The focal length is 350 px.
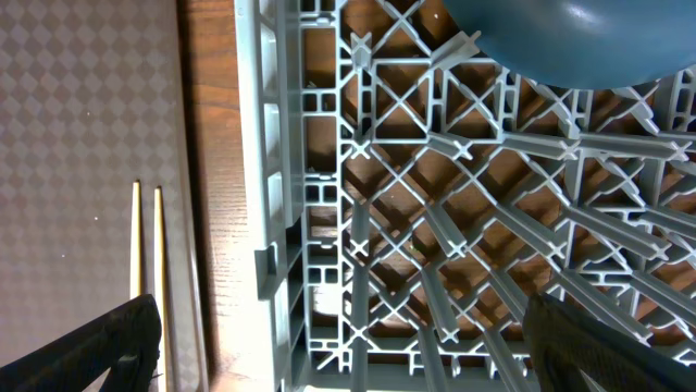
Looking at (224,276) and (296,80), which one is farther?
(224,276)

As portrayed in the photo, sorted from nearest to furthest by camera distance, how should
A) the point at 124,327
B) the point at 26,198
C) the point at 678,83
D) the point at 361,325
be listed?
the point at 124,327 → the point at 361,325 → the point at 678,83 → the point at 26,198

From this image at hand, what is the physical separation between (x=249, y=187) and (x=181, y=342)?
215 millimetres

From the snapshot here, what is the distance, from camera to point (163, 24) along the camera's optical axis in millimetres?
261

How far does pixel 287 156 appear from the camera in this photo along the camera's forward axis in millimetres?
225

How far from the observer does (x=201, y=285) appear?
307mm

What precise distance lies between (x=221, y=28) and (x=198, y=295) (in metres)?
0.218

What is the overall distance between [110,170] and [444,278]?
29.1cm

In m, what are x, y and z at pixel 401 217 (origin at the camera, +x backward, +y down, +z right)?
(-0.285, 0.019, 0.046)

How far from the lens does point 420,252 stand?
29.1 cm

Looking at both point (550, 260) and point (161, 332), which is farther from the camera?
point (550, 260)

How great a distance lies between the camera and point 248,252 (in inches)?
11.70

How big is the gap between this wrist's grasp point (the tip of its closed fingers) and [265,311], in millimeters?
120

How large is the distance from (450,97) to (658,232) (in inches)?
7.62

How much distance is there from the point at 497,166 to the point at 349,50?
0.140 meters

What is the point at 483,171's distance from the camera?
0.272 metres

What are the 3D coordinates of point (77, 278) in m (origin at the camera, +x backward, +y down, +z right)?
(-0.312, 0.075, -0.238)

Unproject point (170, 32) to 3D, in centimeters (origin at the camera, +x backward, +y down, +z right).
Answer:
(-26.2, -12.1, -13.0)

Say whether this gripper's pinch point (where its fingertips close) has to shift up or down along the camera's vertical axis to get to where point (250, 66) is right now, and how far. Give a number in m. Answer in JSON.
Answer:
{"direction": "up", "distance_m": 0.097}

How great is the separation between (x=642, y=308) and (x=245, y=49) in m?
0.346

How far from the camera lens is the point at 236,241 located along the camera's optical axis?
0.296m

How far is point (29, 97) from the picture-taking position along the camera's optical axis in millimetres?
280

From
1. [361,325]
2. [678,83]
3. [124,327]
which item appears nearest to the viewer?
[124,327]

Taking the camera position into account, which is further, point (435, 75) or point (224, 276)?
point (224, 276)

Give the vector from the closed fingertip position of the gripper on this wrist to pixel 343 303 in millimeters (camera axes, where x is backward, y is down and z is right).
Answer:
(-194, 55, -1)

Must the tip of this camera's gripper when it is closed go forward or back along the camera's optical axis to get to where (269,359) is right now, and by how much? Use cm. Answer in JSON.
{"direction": "forward", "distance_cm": 11.4}

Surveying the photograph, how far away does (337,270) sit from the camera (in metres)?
0.289
